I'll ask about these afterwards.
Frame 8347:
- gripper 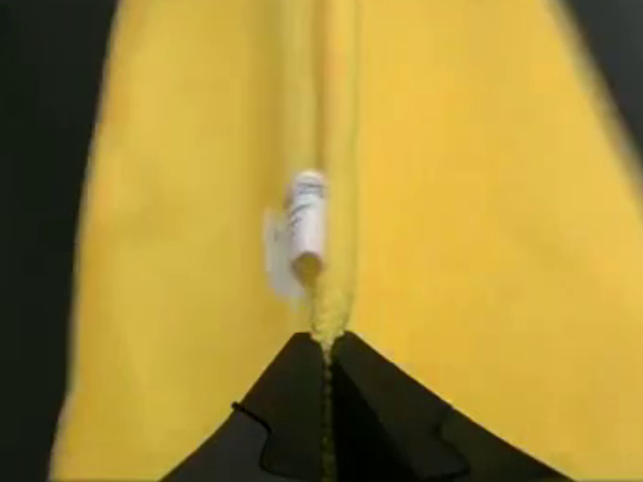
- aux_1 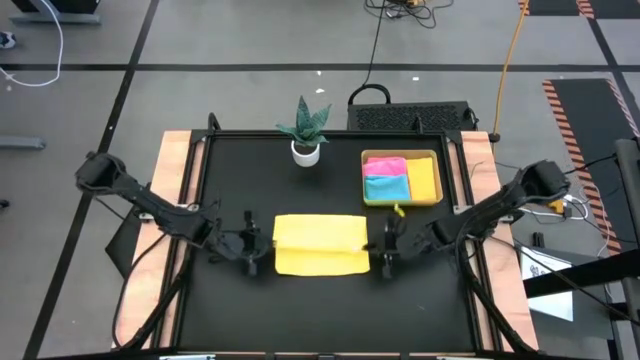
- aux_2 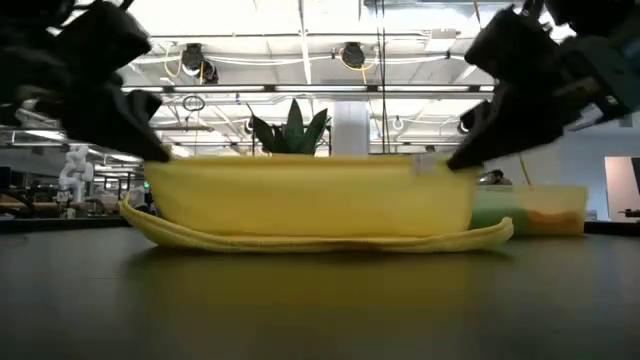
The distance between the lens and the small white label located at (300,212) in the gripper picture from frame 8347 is 133 millimeters.
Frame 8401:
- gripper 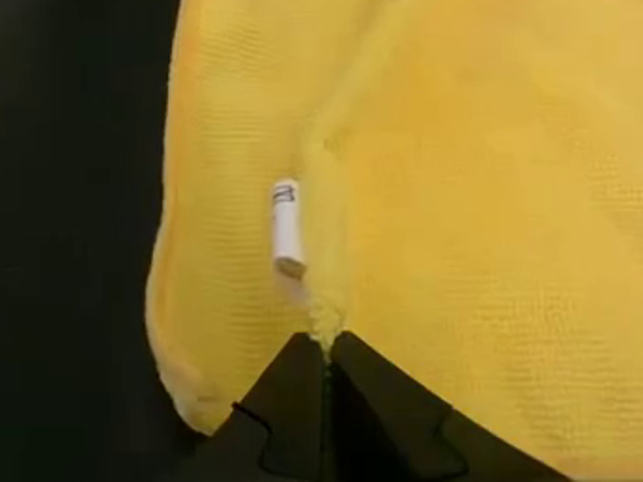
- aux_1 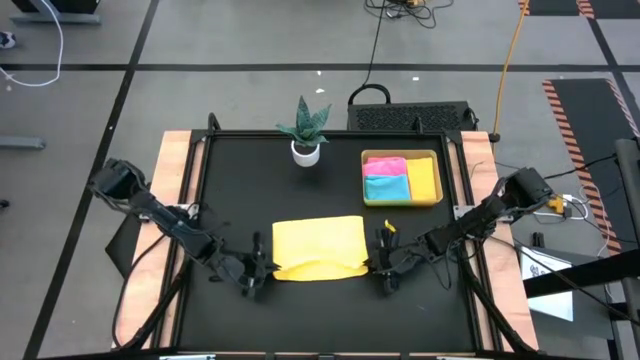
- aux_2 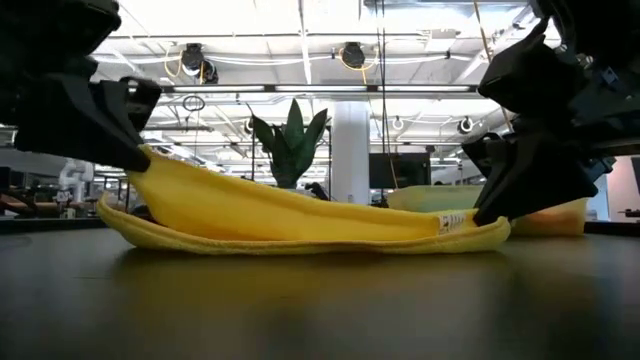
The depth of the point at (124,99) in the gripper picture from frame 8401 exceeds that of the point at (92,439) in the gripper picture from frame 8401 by 42 millimeters.
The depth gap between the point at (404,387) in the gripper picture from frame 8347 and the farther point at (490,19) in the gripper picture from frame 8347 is 187 millimeters.
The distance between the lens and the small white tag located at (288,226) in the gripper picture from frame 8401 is 128 millimeters.
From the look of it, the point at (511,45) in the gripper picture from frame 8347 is 263 millimeters from the camera.
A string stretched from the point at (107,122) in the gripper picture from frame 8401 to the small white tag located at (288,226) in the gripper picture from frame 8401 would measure 59 millimeters.
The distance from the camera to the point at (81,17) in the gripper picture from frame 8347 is 269 millimeters.
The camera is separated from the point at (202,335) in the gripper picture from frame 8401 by 123 millimeters.
